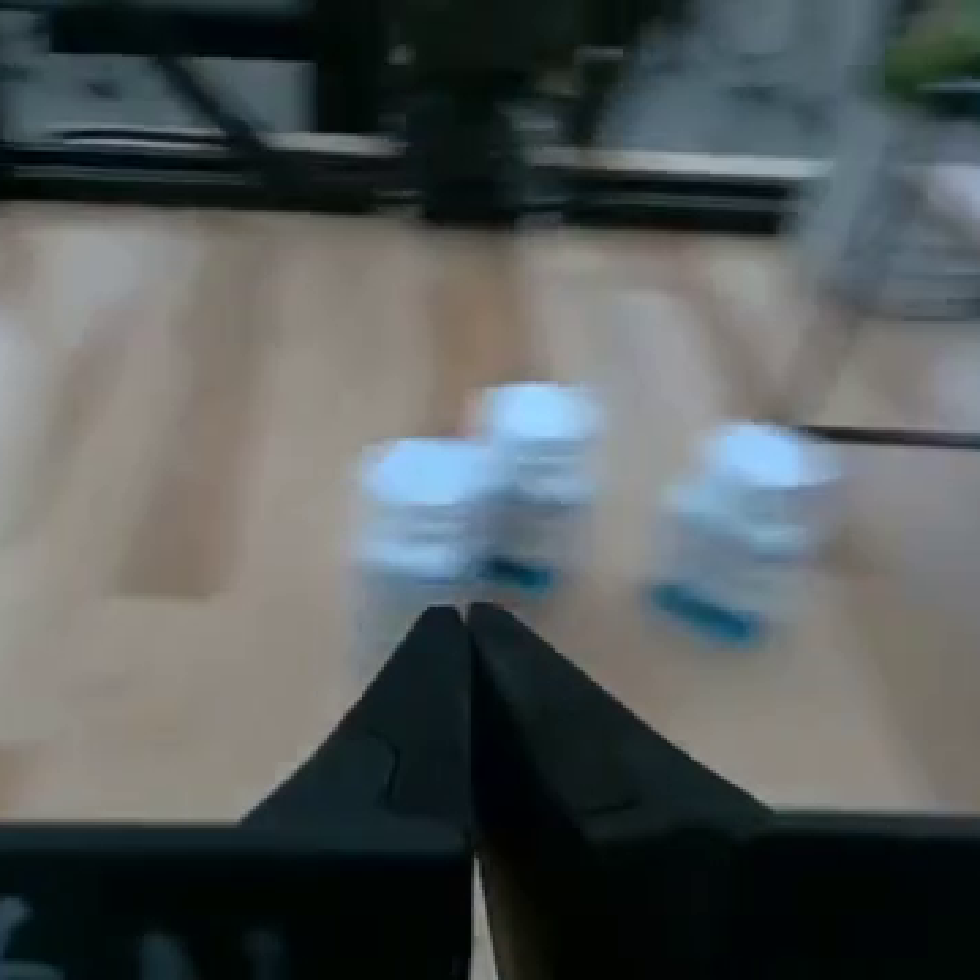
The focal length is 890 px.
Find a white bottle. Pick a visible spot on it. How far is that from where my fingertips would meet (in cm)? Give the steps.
Where the fingertips would meet: pixel (470, 652), depth ≈ 10.9 cm
White bottle: pixel (752, 507), depth ≈ 32.2 cm
Forward = object depth − fingertip depth = 32.2 − 10.9 = 21.3 cm
Right of the fingertips ≈ 12.3 cm
Down from the fingertips ≈ -1.6 cm
Total distance = √(forward² + right² + down²) = √(21.3² + 12.3² + (-1.6)²) = 24.6 cm
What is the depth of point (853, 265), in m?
0.588
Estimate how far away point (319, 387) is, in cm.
52.3
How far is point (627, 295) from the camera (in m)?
0.642
